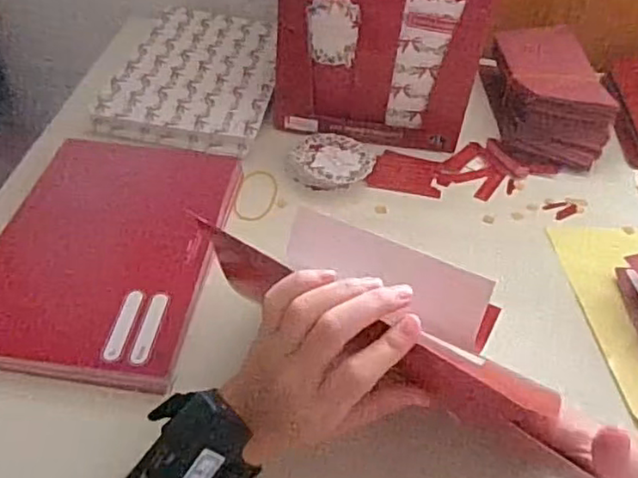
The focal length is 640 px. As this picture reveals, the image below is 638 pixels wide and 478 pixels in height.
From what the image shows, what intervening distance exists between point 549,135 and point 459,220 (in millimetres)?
164

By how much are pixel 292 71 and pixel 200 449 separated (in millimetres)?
442

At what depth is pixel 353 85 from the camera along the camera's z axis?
2.170 feet

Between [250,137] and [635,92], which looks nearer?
[250,137]

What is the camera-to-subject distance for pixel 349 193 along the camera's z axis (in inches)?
24.93

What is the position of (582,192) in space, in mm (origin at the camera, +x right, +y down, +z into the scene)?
(276, -49, 672)

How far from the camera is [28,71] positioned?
0.980 metres

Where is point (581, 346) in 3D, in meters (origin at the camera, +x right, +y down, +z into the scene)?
(0.213, 0.087, 0.519)

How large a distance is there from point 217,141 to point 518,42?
39.2 centimetres

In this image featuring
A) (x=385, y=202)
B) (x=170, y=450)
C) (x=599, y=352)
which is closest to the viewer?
(x=170, y=450)

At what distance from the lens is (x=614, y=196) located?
67.0 centimetres

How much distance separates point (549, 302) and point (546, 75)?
289 mm

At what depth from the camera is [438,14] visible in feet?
1.973

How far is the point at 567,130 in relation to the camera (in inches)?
27.03

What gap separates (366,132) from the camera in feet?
2.278

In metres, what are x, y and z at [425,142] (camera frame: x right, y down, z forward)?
(0.115, -0.105, 0.694)

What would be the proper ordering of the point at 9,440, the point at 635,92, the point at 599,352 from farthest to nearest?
the point at 635,92 > the point at 599,352 > the point at 9,440

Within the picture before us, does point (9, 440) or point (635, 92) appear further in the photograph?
point (635, 92)

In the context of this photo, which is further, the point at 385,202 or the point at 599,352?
the point at 385,202

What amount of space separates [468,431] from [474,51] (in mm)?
371

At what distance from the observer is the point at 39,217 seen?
0.572 metres

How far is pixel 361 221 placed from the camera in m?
0.604

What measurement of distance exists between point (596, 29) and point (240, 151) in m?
0.524
